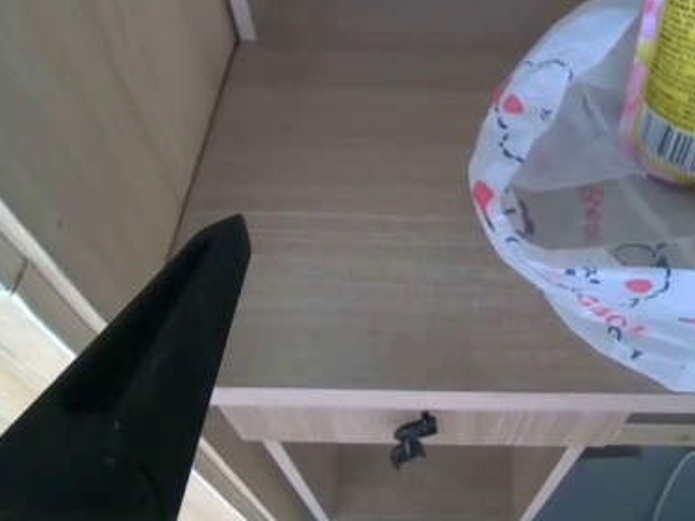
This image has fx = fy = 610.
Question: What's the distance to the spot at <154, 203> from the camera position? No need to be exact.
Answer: Its depth is about 42 cm.

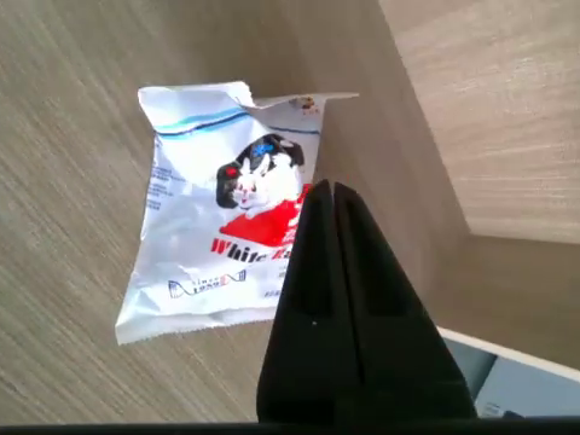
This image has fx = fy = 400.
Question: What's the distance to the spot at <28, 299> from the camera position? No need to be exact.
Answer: Its depth is about 24 cm.

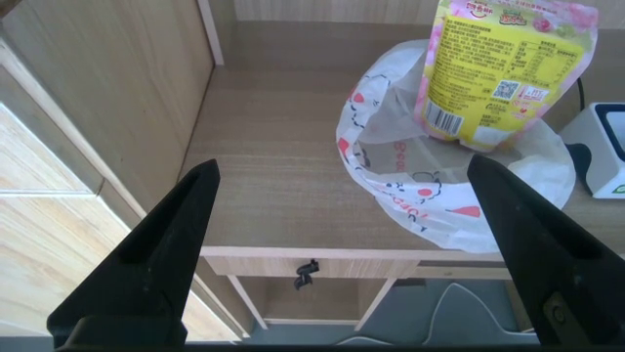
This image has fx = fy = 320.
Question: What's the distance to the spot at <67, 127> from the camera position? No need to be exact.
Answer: Its depth is about 24 cm.

